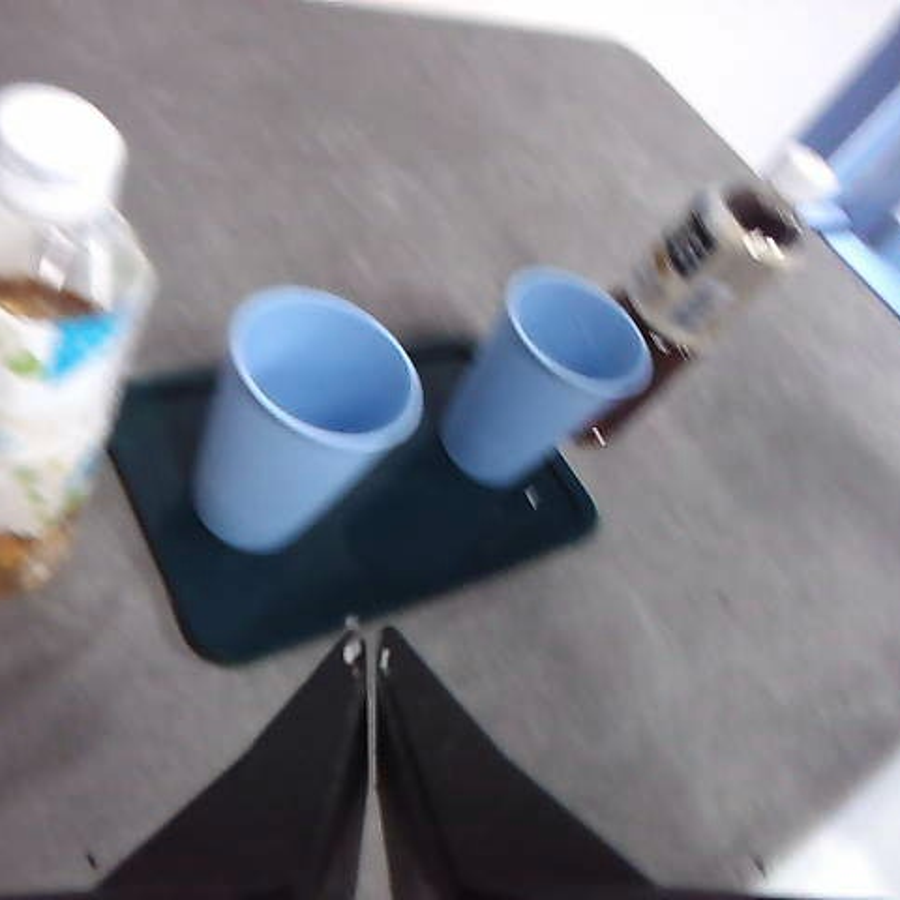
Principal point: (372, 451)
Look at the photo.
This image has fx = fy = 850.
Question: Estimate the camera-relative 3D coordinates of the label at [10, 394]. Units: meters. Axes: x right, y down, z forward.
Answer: (-0.107, -0.017, 0.253)

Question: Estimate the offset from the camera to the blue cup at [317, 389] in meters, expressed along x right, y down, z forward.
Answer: (-0.026, -0.030, 0.406)

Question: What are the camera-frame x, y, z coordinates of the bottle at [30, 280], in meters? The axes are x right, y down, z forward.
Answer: (-0.093, -0.047, 0.234)

